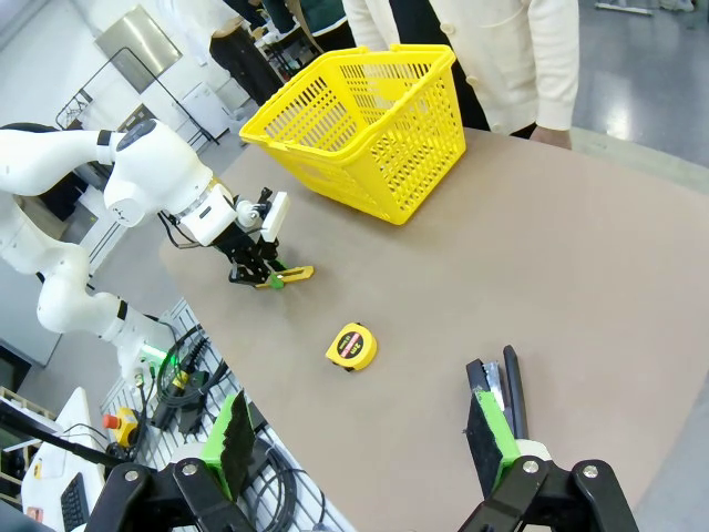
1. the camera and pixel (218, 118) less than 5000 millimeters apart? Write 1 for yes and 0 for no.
1
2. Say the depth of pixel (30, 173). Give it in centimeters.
approx. 50.6 centimeters
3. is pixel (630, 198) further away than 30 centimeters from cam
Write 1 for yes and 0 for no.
1
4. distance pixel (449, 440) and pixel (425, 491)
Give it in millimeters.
approx. 62 millimeters
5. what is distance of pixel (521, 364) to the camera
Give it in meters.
approx. 0.416 meters
